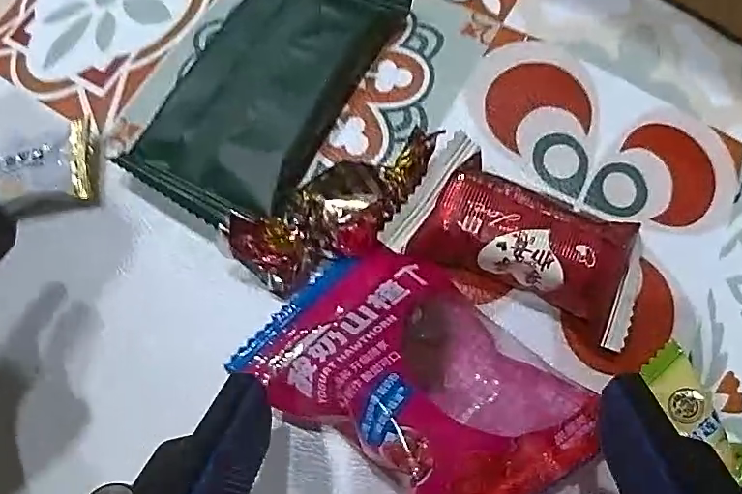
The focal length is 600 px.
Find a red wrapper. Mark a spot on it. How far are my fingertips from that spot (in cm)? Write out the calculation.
Where the fingertips would meet: pixel (439, 384), depth ≈ 12.9 cm
Red wrapper: pixel (465, 219), depth ≈ 14.2 cm
Forward = object depth − fingertip depth = 14.2 − 12.9 = 1.3 cm
Right of the fingertips ≈ 0.6 cm
Down from the fingertips ≈ -3.7 cm
Straight-line distance = √(forward² + right² + down²) = √(1.3² + 0.6² + (-3.7)²) = 4.0 cm
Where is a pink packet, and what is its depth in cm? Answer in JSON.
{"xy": [379, 350], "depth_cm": 12.6}
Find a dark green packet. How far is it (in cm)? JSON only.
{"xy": [234, 136], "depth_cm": 15.7}
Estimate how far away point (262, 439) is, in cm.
10.8
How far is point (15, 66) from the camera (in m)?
0.174
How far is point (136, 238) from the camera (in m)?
0.154
